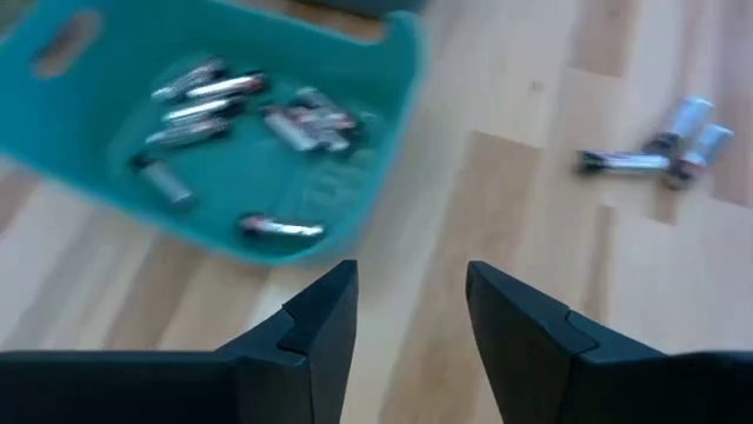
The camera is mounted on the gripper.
### Moving forward 0.29 meters along where it's aimed, does the hand stay short of the silver battery at <213, 68>?
[a] No
[b] Yes
[a] No

### Going 0.067 meters along the direction the fingers point: short of the black-and-copper battery at <686, 171> still?
[a] Yes
[b] No
[a] Yes

### Is the black-and-copper battery at <686, 171> sitting left or right of the fingertips?
[a] left
[b] right
[b] right

### how do i move the hand so it points straight at the silver battery at <213, 68>, left/right and up/down
[a] left: 0.132 meters, up: 0.062 meters
[b] right: 0.132 meters, up: 0.062 meters
[c] right: 0.132 meters, down: 0.062 meters
[d] left: 0.132 meters, down: 0.062 meters
[a] left: 0.132 meters, up: 0.062 meters

